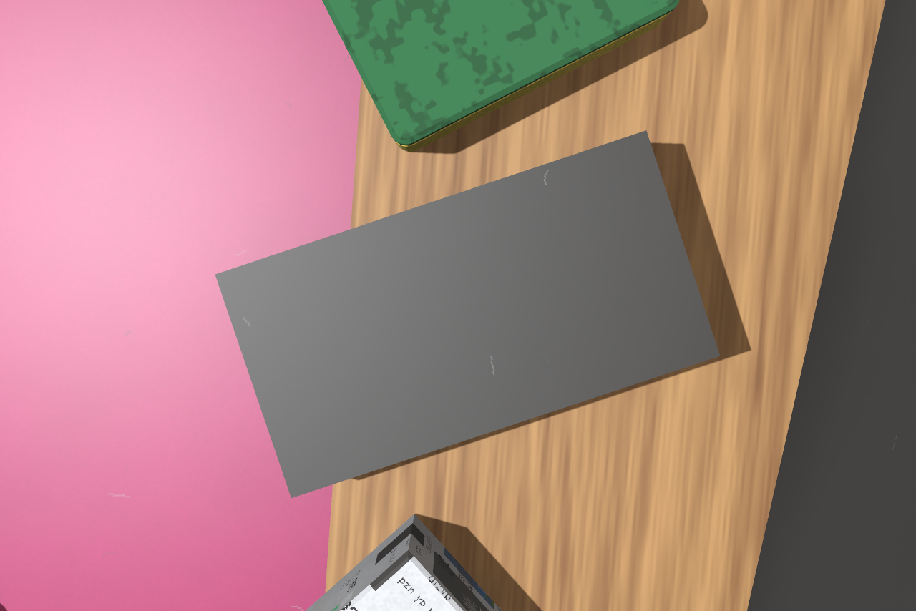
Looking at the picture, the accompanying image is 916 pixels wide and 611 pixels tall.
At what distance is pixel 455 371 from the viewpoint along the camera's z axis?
28.0 centimetres

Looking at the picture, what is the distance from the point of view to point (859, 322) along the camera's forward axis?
0.917 ft

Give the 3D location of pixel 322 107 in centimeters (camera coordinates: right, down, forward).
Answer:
(-2.7, -3.9, 31.6)

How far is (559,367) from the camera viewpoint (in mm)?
280

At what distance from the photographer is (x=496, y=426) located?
0.919 feet

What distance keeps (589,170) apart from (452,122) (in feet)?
0.089

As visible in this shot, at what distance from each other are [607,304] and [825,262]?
0.059 meters

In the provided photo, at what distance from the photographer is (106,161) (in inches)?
12.45

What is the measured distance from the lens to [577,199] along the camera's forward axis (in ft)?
0.913

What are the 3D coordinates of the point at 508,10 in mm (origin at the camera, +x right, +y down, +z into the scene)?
(9, -53, 283)

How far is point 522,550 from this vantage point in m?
0.318

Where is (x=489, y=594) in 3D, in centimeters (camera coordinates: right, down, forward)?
(0.6, 5.8, 31.8)

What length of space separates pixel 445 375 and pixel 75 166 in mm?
92

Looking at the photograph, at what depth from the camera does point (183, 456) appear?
31.9 cm

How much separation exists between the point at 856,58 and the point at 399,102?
9.4cm

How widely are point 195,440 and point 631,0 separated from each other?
0.122m

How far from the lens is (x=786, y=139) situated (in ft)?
1.029

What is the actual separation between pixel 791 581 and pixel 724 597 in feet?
0.103

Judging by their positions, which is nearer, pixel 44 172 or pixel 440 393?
pixel 440 393

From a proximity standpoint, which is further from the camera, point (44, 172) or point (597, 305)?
point (44, 172)
